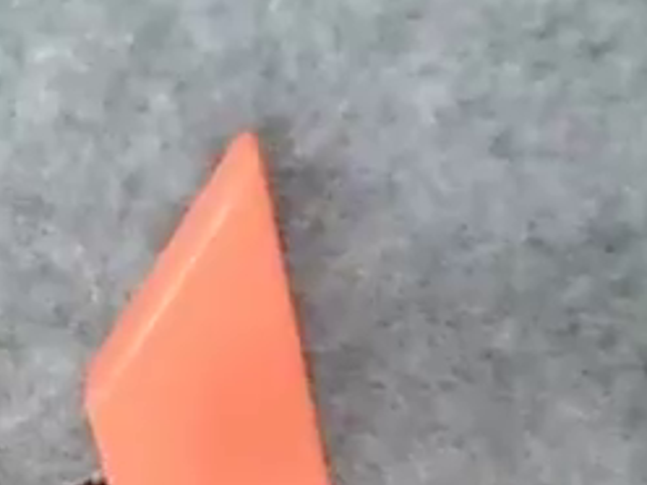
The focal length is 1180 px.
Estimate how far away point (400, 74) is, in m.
0.128
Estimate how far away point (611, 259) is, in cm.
13.7
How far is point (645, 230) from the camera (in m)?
0.135
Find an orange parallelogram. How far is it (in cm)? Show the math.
Pixel: (210, 415)
Edge pixels: (95, 443), (312, 398)
Span in pixels = sqrt((312 - 95)**2 + (443 - 398)**2) = 222 px
Actual span ~ 2.6 cm
Distance = focal length * actual span / span in pixels = 1180 * 2.6 / 222 = 13.8 cm
